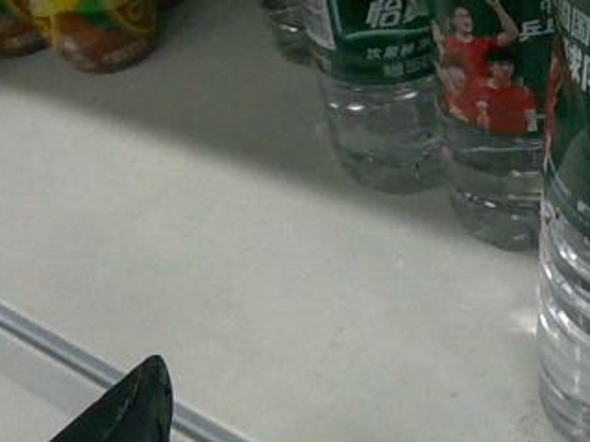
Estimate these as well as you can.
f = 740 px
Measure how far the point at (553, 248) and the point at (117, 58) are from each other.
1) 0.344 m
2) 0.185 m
1
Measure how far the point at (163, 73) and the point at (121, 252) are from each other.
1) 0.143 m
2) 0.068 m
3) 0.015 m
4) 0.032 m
1
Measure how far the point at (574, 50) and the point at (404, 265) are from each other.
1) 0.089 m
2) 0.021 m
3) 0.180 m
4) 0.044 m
3
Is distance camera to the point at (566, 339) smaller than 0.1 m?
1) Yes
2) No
2
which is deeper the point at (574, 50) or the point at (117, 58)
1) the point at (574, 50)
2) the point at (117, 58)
2
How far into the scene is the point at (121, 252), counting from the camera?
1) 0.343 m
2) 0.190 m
1
